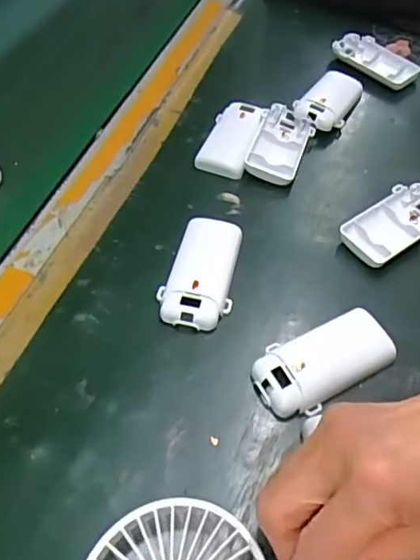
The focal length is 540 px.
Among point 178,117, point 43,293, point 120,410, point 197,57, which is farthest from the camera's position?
point 197,57

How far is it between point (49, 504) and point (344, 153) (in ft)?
1.22

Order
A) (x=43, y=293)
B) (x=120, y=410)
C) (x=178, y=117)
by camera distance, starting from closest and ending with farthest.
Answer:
(x=120, y=410) < (x=43, y=293) < (x=178, y=117)

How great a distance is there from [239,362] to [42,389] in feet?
0.41

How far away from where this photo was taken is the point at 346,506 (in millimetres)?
222

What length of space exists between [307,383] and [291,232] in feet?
0.46

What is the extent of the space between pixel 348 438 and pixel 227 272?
0.18 m

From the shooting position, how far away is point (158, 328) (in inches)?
14.96

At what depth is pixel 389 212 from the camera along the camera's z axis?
43.5 cm

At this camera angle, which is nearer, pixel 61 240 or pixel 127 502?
pixel 127 502

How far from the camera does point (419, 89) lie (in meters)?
0.57

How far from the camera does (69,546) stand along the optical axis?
30.1 centimetres

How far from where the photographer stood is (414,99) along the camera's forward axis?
21.99 inches

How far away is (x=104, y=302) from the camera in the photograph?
1.281ft

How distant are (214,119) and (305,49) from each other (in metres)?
0.19

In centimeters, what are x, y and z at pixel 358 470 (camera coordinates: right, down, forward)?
(6.0, 7.6, 22.0)

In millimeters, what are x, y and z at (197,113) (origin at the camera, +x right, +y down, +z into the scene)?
(-12, -167, 530)

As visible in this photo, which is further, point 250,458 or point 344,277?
point 344,277

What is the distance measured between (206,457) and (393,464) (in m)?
0.13

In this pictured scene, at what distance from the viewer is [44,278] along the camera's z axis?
0.40m

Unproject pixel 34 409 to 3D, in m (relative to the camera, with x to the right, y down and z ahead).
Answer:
(-0.106, 0.078, 0.342)

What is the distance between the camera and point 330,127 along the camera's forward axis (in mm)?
501
